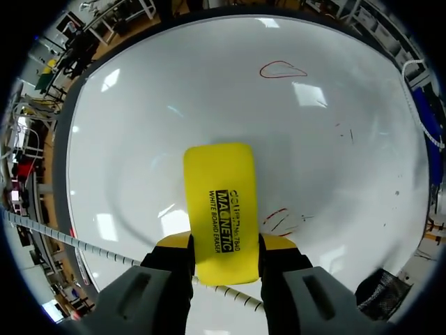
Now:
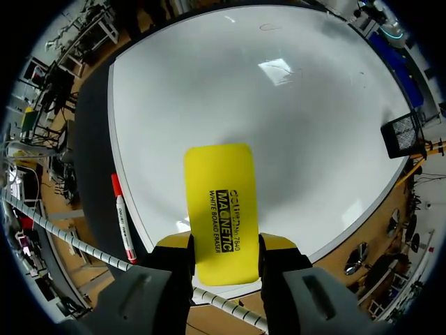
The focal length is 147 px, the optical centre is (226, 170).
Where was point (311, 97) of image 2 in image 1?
hidden
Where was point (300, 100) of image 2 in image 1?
hidden
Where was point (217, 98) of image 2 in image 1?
[132, 227]
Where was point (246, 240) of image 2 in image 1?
moved
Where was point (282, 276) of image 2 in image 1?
on the gripper
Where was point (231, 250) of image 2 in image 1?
moved
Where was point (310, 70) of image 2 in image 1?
[303, 212]
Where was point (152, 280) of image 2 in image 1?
on the gripper
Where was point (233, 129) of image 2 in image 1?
hidden
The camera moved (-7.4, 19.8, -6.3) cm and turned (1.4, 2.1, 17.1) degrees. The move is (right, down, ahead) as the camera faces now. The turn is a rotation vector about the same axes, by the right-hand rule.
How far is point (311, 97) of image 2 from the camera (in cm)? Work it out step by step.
Same point in image 1: hidden, so can't triangulate
Estimated depth ≈ 18.1 cm
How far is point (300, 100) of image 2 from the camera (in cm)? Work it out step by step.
Same point in image 1: hidden, so can't triangulate
Estimated depth ≈ 18.1 cm
